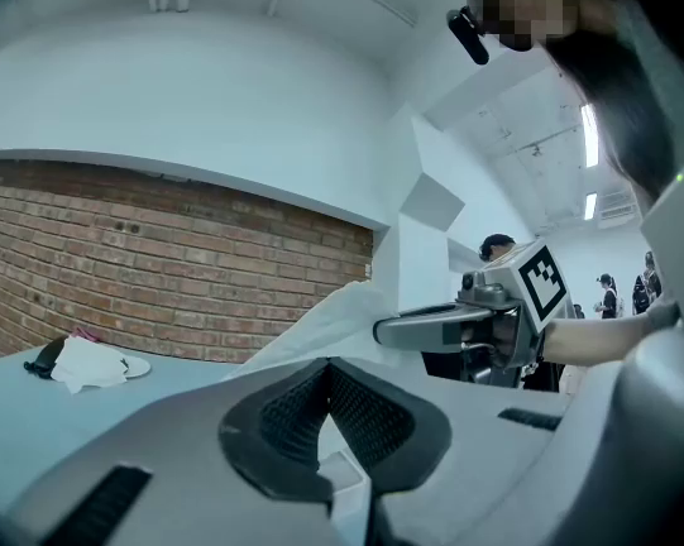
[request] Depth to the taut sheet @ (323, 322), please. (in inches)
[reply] 6.3 inches.
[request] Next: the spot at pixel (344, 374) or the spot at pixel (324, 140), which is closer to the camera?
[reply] The spot at pixel (344, 374).
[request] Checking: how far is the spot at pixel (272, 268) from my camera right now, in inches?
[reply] 29.1 inches.
